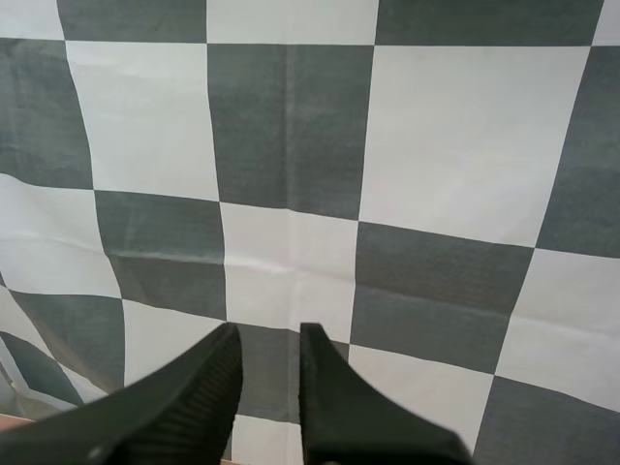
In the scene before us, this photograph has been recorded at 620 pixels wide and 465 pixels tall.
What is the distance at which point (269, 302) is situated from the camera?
1.481 feet

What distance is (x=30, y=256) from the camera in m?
0.493

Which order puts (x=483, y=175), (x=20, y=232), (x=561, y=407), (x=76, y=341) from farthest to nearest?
(x=76, y=341)
(x=20, y=232)
(x=561, y=407)
(x=483, y=175)

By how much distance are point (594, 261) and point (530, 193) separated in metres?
0.081

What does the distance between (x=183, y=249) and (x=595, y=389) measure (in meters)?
0.457

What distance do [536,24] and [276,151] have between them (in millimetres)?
234

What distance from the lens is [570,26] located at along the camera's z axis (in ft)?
0.873

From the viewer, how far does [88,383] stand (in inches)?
22.86

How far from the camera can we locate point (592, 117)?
280 mm

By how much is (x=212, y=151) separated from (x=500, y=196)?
27.9 centimetres

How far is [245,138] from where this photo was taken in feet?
1.230

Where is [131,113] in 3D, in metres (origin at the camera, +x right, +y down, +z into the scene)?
(-0.192, -0.130, 0.395)

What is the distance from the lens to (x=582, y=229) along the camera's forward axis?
0.308 metres

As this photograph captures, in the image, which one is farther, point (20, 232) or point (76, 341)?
point (76, 341)

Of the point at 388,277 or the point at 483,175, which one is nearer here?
the point at 483,175

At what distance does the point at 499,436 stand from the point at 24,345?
0.731 meters

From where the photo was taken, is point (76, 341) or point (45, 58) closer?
point (45, 58)

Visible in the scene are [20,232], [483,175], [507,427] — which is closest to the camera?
[483,175]

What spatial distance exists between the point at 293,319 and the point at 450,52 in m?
0.320

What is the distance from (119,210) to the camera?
444 mm

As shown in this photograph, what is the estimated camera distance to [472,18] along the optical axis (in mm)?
284

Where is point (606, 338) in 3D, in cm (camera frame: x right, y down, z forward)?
(27.0, 9.4, 34.0)

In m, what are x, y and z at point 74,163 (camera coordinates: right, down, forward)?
(-0.276, -0.085, 0.431)
